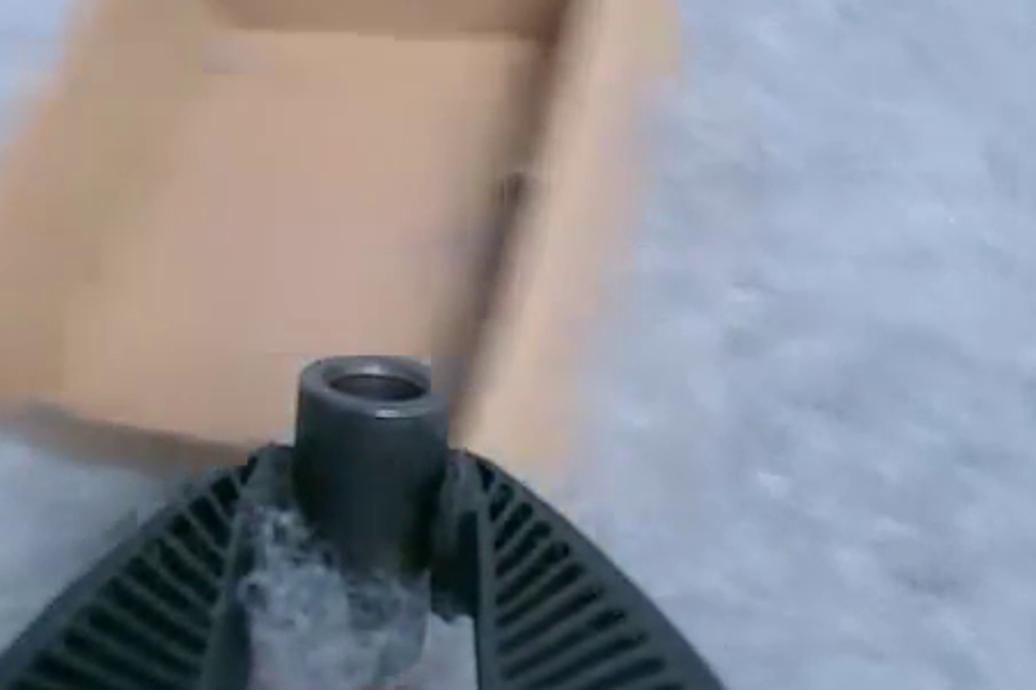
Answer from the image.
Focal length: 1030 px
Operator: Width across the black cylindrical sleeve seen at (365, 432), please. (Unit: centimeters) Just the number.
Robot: 1.7
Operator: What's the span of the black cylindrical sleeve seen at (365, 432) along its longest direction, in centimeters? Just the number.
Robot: 2.6
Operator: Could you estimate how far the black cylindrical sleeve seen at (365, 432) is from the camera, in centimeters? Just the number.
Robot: 10.9
